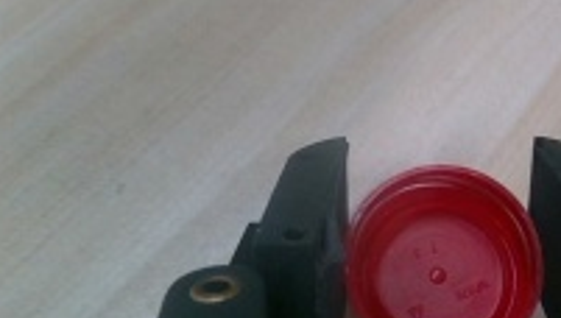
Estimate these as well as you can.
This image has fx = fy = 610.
3D distance between pixel (107, 185) and the small red bottle cap located at (439, 266):
7.0 centimetres.
farther object (the small red bottle cap located at (439, 266) | pixel (514, 179)):
Pixel (514, 179).
depth order pixel (400, 224) vs pixel (526, 191) - farther:
Pixel (526, 191).
camera-to-pixel (107, 185) distance:
12.8 centimetres.
camera depth of pixel (537, 110):
13.1 centimetres.
range to pixel (406, 291):
8.7 centimetres.
